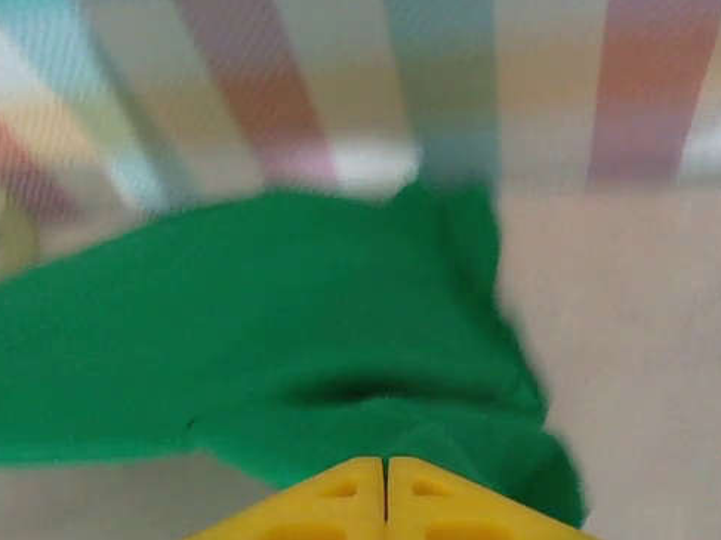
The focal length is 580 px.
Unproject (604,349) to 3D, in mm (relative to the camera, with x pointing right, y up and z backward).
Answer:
(206, -67, -484)

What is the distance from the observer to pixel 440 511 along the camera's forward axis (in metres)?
0.072

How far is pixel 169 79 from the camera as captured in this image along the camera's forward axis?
56.0cm

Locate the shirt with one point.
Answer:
(237,329)

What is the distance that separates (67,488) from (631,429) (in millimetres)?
487

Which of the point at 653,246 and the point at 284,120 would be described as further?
the point at 284,120

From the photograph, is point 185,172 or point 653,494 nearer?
point 653,494

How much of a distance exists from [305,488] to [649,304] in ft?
1.612

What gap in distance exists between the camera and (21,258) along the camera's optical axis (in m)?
0.676

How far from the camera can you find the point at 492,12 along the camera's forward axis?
1.521 feet

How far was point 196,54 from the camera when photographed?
53.1 cm

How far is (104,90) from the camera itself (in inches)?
22.92

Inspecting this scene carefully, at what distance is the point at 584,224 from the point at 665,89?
0.452 ft

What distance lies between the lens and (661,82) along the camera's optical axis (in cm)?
49.7

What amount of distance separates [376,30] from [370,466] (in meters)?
0.466

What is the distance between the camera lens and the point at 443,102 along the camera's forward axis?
54.4cm

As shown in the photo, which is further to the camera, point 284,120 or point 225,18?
point 284,120

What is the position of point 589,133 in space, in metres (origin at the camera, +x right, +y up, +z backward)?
(0.222, 0.132, -0.554)
